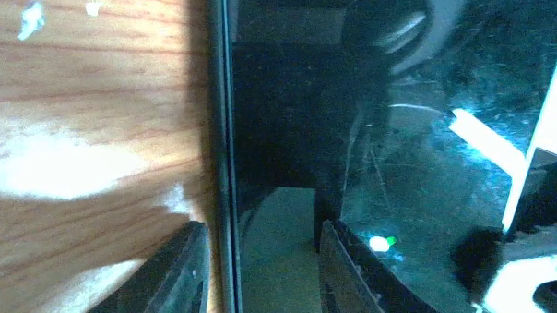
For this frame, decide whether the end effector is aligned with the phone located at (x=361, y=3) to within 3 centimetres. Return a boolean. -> False
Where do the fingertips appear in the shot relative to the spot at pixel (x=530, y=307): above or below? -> Above
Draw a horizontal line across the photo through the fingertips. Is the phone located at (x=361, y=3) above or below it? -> Above
